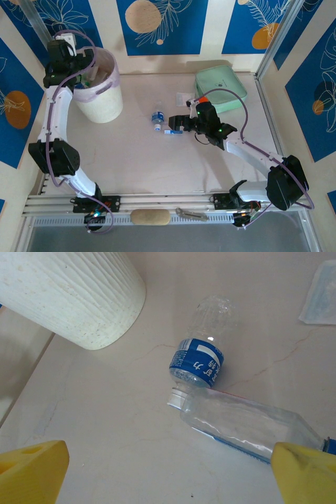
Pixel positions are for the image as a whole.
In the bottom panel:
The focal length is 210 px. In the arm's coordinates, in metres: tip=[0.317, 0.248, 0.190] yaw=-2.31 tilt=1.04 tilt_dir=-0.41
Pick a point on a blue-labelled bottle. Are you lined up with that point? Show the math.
Blue-labelled bottle: pixel (199, 357)
Spot straight below the gripper: (244, 472)
Offset right in the picture: about -0.020 m
Offset up in the picture: about 0.125 m
Picture right, in the arm's axes = (cos(yaw), sin(yaw)) = (cos(-2.31), sin(-2.31)) = (-0.674, -0.739)
Picture up, in the arm's axes = (-sin(yaw), cos(yaw)) = (0.739, -0.674)
Move = offset right * picture right + offset up * picture up = -0.020 * (-0.674, -0.739) + 0.125 * (0.739, -0.674) = (0.106, -0.069) m
New position = tip + move = (0.317, 0.248) + (0.106, -0.069) = (0.423, 0.179) m
Distance to move = sqrt(0.106^2 + (-0.069)^2) = 0.126 m
Lined up (within 0.02 m)? 0.126 >= 0.02, so no
